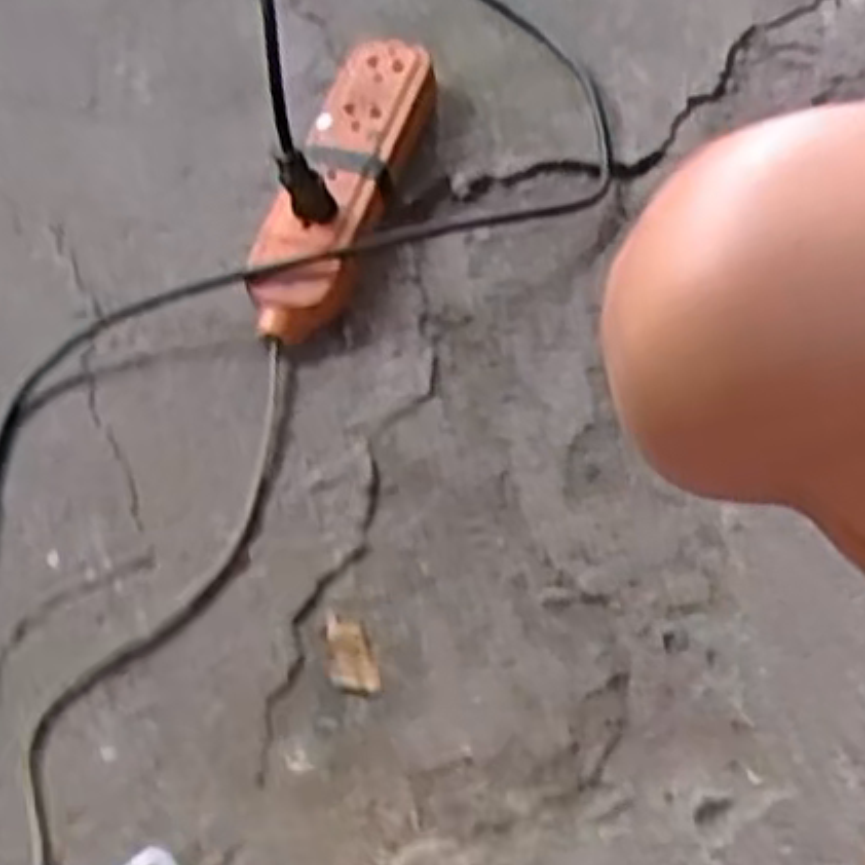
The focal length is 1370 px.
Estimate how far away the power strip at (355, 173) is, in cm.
80.0
